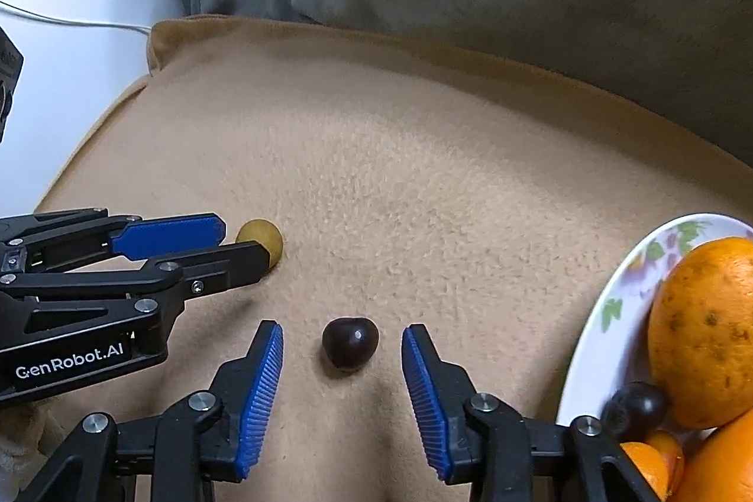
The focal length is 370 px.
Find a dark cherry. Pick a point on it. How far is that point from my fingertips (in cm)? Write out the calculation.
Where the fingertips would meet: at (341, 341), depth: about 12.9 cm
Dark cherry: at (349, 342), depth: about 14.1 cm
Forward = object depth - fingertip depth = 14.1 - 12.9 = 1.2 cm
Right of the fingertips: about 0.3 cm
Down from the fingertips: about 0.4 cm
Distance = sqrt(forward^2 + right^2 + down^2) = sqrt(1.2^2 + 0.3^2 + 0.4^2) = 1.3 cm
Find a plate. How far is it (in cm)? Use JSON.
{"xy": [626, 282], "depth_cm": 10.7}
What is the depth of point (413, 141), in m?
0.197
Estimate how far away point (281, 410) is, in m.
0.150
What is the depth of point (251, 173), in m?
0.219
